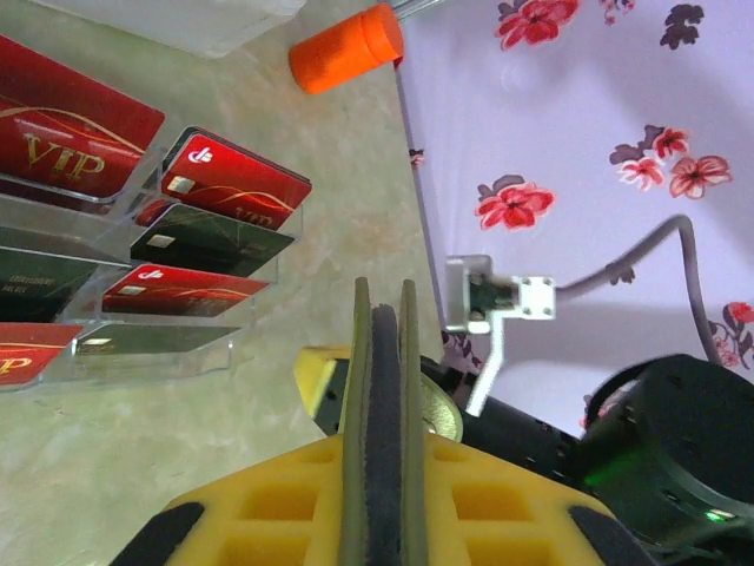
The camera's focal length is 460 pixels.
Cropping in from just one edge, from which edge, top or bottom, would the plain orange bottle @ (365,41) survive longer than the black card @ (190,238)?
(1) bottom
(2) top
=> (1)
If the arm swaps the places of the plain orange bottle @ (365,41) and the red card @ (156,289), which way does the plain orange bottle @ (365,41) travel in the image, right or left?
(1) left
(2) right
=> (1)
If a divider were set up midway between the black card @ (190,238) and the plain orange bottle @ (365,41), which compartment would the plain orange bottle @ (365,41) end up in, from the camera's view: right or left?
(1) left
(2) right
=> (2)
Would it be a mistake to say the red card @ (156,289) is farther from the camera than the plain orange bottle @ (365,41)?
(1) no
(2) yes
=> (2)
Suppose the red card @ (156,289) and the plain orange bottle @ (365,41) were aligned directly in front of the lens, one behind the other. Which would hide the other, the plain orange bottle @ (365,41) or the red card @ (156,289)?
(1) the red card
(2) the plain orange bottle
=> (1)
